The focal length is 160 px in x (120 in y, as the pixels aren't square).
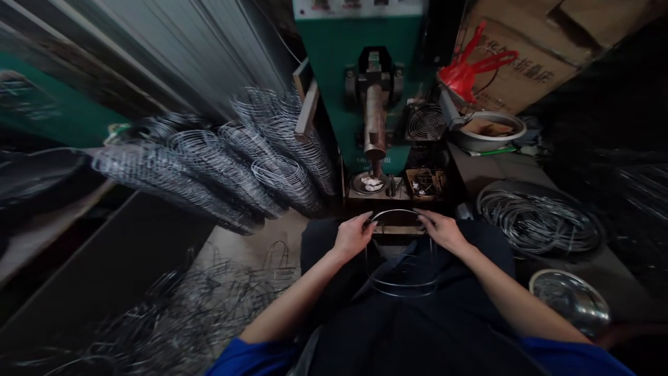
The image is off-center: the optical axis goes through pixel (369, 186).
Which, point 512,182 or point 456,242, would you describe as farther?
point 512,182

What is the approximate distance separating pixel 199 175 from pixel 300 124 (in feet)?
1.824

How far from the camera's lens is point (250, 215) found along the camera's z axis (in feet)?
3.278

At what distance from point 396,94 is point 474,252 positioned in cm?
54.8

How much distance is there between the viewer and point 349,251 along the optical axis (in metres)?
0.332

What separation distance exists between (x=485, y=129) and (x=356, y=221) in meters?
0.846

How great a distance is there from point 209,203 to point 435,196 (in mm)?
1099

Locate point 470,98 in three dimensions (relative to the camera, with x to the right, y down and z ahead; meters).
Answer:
(0.317, -0.370, 0.515)

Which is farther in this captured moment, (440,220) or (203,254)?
(203,254)

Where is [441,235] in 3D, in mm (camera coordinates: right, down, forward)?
(154, 136, 354)

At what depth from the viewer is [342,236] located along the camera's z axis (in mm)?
345

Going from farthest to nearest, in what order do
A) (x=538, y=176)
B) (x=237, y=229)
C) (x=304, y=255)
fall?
(x=237, y=229) → (x=538, y=176) → (x=304, y=255)

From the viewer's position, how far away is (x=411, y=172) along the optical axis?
0.939 metres

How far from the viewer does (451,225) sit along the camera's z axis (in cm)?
36.2

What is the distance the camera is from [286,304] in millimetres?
280

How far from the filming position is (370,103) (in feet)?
1.231

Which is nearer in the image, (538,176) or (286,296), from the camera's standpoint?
(286,296)

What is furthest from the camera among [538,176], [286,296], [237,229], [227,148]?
[237,229]

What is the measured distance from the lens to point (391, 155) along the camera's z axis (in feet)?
2.842

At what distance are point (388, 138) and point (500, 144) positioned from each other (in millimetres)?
612

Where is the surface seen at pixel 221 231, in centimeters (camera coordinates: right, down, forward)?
(-93.7, 36.1, 102.5)

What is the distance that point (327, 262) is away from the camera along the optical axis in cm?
31.7

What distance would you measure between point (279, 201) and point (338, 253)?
83.7 cm
